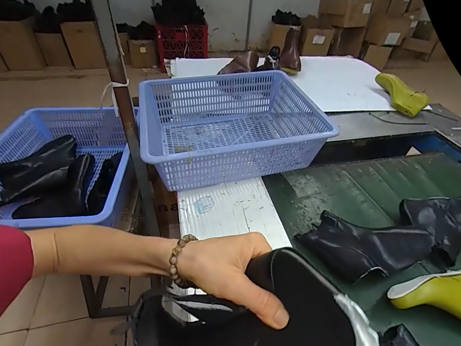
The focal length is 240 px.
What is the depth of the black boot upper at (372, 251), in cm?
55.6
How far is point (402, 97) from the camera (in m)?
1.008
